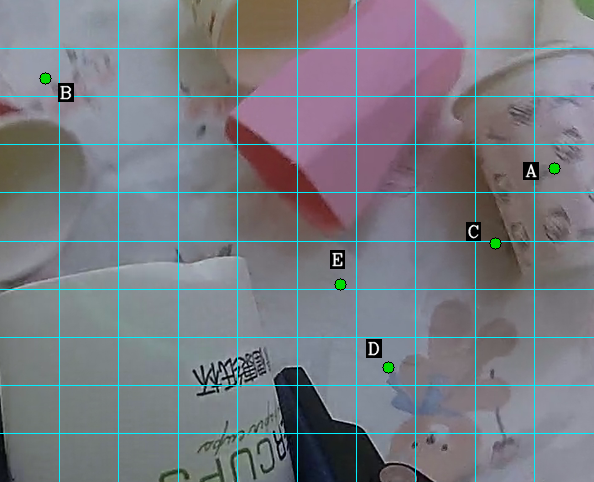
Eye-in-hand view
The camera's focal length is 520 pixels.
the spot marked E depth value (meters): 0.219
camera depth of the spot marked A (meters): 0.161
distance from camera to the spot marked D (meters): 0.206
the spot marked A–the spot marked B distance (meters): 0.273
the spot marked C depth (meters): 0.210
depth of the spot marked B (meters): 0.273
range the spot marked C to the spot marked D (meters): 0.068
